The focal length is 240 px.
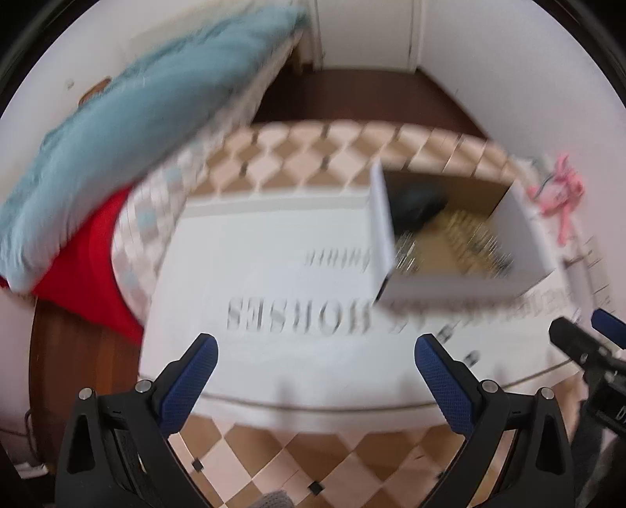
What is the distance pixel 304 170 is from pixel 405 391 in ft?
0.962

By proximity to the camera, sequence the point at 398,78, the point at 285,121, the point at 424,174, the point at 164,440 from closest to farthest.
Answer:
the point at 164,440, the point at 424,174, the point at 285,121, the point at 398,78

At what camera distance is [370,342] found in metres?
0.208

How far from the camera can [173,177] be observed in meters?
0.314

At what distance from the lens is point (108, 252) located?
0.778ft

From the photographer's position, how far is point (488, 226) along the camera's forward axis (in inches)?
9.80

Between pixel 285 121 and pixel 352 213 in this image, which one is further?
pixel 285 121

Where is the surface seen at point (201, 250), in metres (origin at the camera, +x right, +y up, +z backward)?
(-0.137, 0.018, -0.269)

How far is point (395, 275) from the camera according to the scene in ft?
0.530

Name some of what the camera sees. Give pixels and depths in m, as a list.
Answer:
- box (461,287): 0.177 m

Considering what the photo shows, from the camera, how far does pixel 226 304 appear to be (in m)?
0.235

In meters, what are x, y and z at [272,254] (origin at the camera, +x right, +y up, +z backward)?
(-0.045, 0.011, -0.257)

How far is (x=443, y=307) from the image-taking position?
0.214m

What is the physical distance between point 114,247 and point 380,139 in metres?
0.427

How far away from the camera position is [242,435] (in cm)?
17.4

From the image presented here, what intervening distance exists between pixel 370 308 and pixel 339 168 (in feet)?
0.644

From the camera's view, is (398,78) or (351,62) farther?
(351,62)

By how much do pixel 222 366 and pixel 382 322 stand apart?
16.0 centimetres
